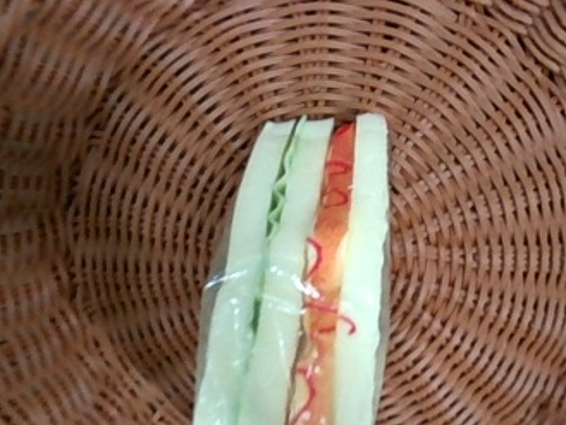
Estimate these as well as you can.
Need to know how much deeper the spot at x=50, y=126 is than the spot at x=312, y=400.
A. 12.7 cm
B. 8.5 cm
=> B
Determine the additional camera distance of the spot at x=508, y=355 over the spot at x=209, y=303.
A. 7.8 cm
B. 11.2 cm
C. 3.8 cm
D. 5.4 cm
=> D
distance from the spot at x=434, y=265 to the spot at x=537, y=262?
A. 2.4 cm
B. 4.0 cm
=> B
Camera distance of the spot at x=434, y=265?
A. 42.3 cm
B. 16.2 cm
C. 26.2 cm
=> C
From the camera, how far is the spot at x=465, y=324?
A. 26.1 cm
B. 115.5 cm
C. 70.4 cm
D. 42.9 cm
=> A
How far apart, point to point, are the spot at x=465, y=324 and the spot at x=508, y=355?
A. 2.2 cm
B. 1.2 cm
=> A
